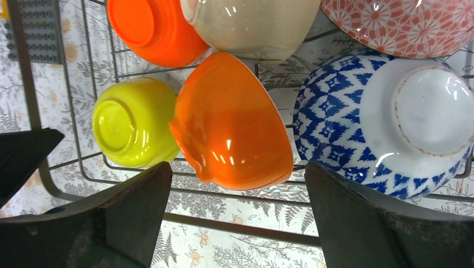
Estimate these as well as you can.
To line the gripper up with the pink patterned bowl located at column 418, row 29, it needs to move 9.2 centimeters to the right.
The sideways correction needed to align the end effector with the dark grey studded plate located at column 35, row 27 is 31.5 centimeters to the left.
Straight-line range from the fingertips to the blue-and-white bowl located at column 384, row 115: 8.6 centimeters.
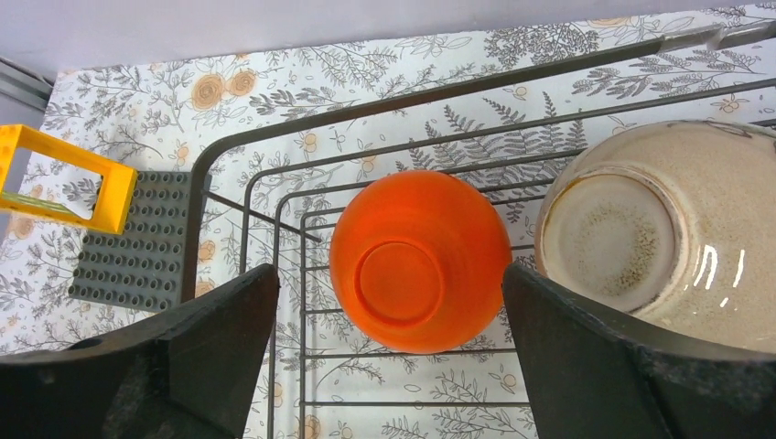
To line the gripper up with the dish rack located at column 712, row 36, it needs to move 13.8 centimeters to the right.
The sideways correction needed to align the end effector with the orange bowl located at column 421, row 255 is 1.5 centimeters to the right.
